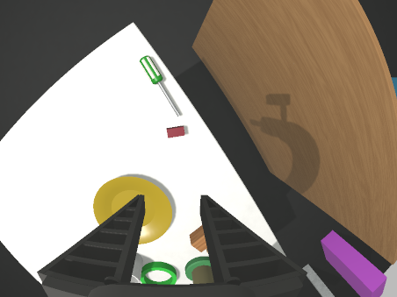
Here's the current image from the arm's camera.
(1) Please tell me how far I should go up or down in the tool frame to center on the roll of tape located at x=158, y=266. [cm]
Solution: down by 34.8
(2) Would you need to slide right to line up with the plate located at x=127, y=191? Answer yes or no.
Solution: No.
(3) Give the along-axis distance from the fingertip plane to the block located at x=176, y=131. [cm]
Solution: 27.4
(4) What's the range from the camera to the roll of tape, in cm?
Solution: 44.6
(5) right shift needed to reach the roll of tape? Answer yes or no.
Solution: No.
(6) How far to the side of the end effector does the block located at x=176, y=131 lie, in cm?
Solution: right by 0.7
